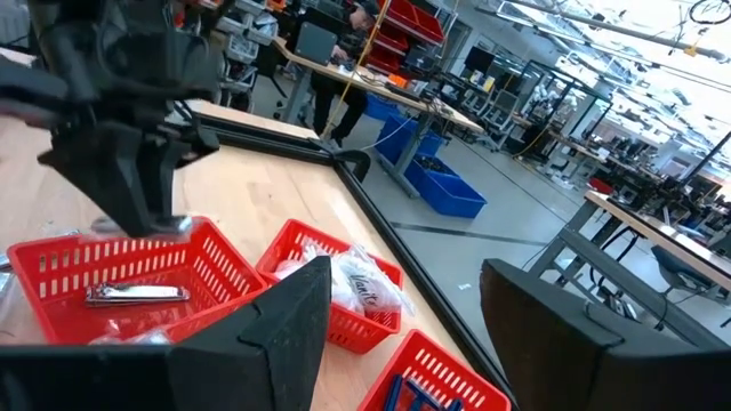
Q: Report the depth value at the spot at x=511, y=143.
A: ~5.31 m
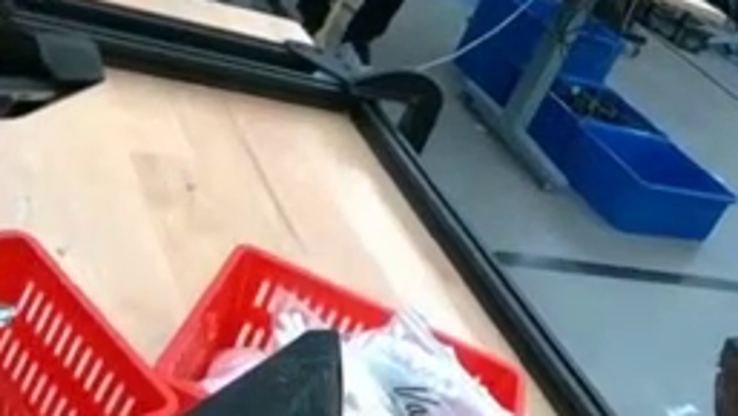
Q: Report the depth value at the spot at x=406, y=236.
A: ~0.64 m
